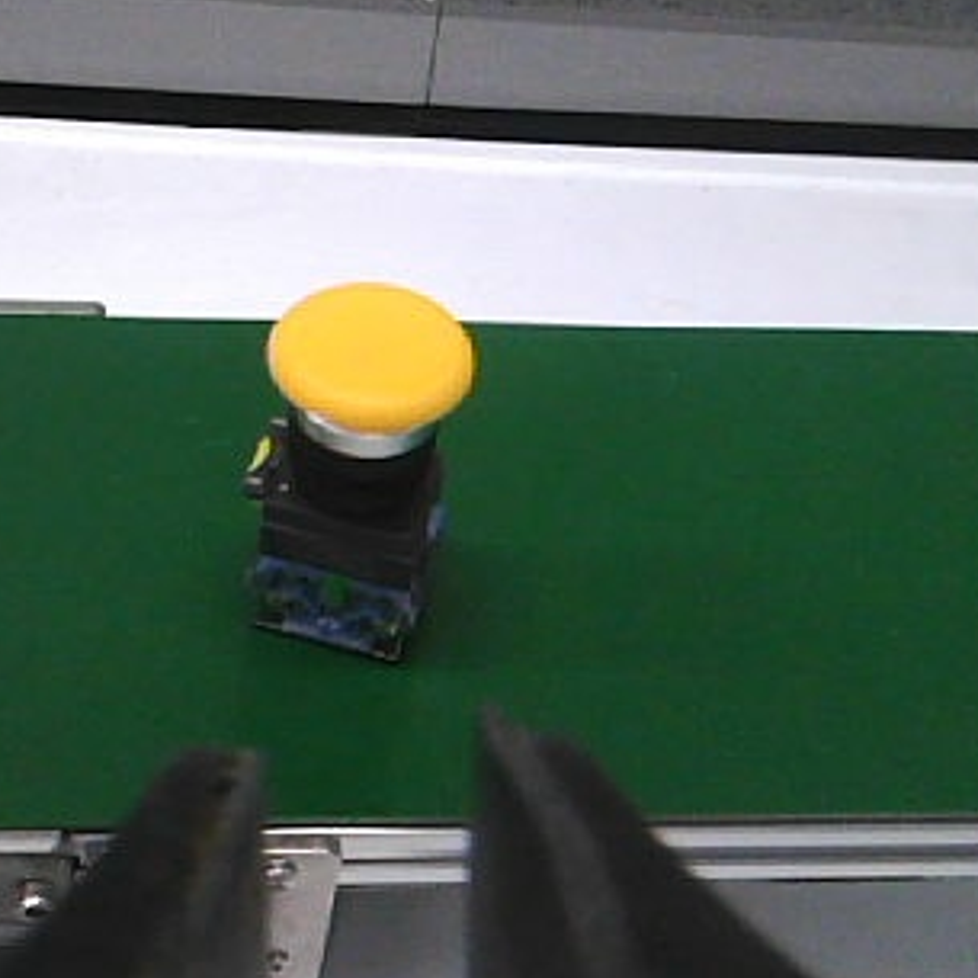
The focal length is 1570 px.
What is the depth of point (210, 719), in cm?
31.8
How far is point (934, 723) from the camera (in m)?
0.333
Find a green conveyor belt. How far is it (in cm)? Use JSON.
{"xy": [819, 575], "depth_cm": 35.9}
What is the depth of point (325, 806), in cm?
30.6
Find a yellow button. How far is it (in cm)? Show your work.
Position in the image: (370, 357)
Edges: (267, 357), (472, 357)
Size in the image = 472 - 267 = 205 px
Real size ~ 3.7 cm
Distance = focal length * real size / size in the image = 1570 * 3.7 / 205 = 28.3 cm
